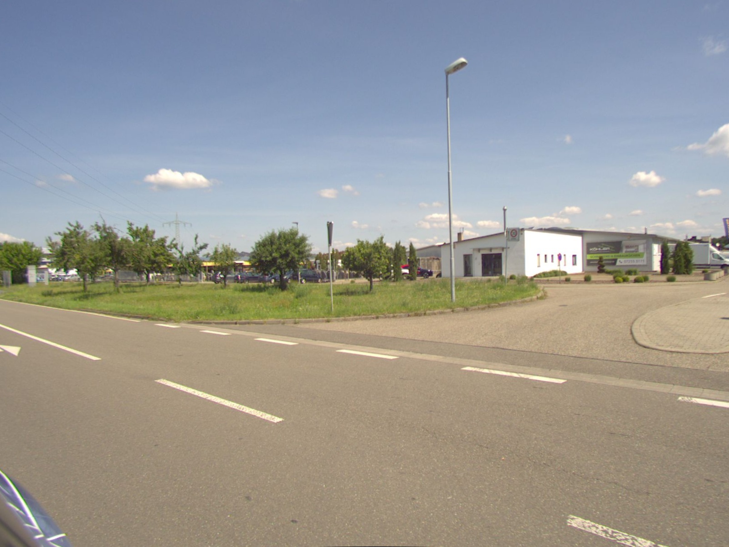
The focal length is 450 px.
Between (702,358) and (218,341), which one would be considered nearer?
(702,358)

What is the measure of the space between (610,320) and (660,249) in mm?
53978

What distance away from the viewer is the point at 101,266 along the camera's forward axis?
109 feet

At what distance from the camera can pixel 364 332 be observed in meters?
12.1

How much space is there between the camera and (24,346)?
11.1m

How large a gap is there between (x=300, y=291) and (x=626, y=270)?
139ft

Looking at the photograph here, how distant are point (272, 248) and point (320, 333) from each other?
61.2 feet

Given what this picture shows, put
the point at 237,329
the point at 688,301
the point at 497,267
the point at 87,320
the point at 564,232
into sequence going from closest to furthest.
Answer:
the point at 237,329 → the point at 688,301 → the point at 87,320 → the point at 497,267 → the point at 564,232

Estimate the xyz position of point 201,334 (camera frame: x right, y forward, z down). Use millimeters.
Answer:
(-4549, 12909, 1667)

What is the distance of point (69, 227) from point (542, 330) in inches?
1609

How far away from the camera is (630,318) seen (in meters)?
11.9

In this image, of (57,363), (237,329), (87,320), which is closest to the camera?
(57,363)

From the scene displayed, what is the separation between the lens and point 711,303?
14043 mm

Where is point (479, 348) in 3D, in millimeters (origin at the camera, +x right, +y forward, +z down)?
(2345, 9161, 1466)

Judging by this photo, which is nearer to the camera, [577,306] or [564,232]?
[577,306]

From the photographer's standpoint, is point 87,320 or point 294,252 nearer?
point 87,320

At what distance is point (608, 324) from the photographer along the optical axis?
1116 centimetres

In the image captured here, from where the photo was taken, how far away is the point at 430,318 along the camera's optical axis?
13901 mm

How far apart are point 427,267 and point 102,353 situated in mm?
65503

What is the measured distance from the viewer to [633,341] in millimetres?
8957

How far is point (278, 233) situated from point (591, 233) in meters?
42.3

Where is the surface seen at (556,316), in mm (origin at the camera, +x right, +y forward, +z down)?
(5533, 12931, 1195)

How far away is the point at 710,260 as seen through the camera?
54556 millimetres
